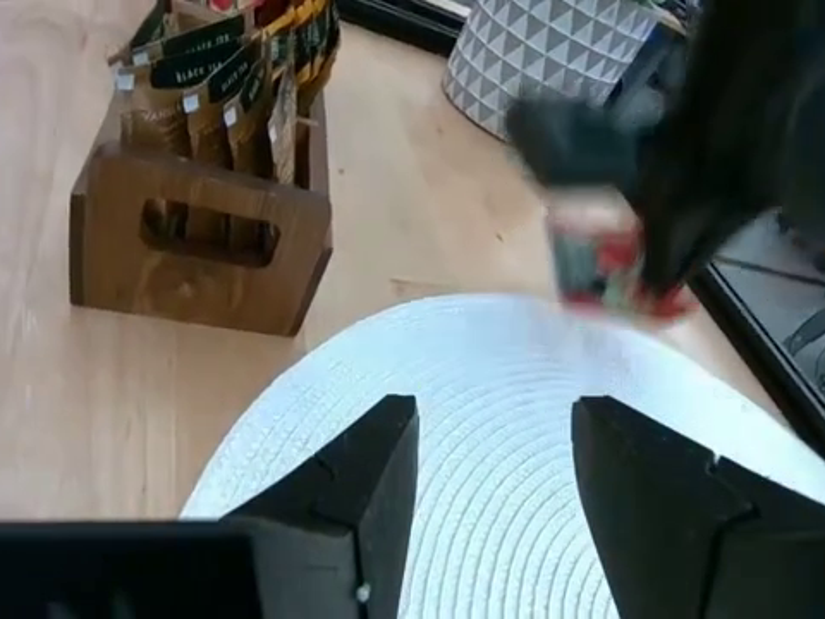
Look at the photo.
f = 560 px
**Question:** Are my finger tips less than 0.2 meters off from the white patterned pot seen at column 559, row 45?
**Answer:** no

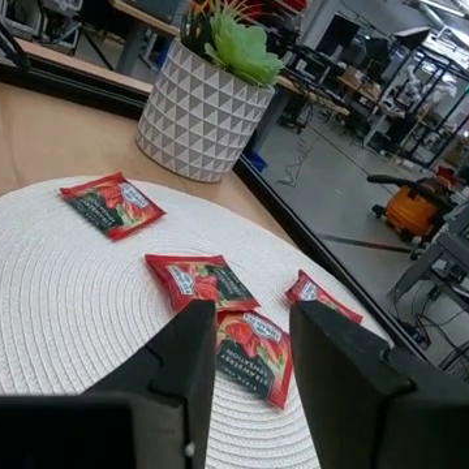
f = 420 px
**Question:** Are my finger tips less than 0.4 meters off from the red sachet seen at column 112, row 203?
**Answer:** yes

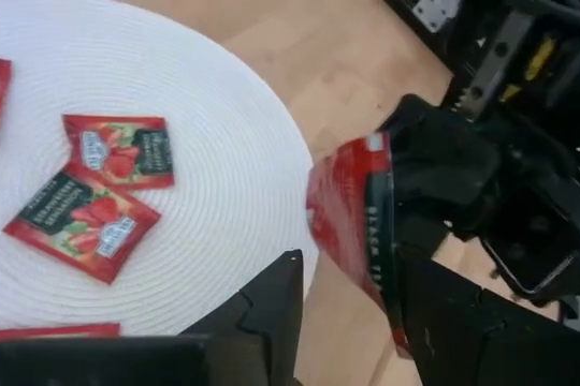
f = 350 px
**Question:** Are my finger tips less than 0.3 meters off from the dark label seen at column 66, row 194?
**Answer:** yes

